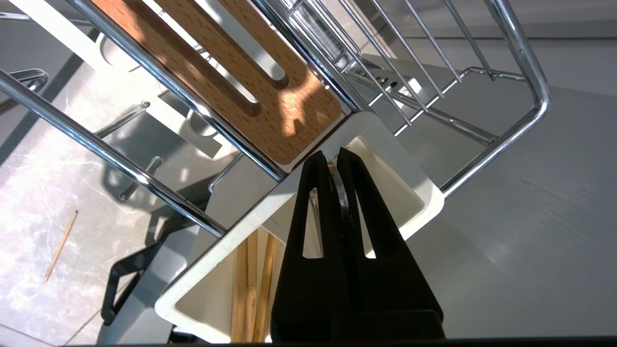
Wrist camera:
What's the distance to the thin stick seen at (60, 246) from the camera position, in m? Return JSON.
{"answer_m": 0.806}

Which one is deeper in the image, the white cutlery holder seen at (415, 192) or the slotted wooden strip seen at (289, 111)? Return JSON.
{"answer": "white cutlery holder"}

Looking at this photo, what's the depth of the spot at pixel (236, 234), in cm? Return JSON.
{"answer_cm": 16.2}

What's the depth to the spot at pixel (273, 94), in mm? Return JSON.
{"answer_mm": 141}

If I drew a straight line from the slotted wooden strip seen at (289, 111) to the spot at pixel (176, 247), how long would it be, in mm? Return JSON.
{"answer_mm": 509}

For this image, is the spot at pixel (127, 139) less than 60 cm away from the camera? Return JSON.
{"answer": false}

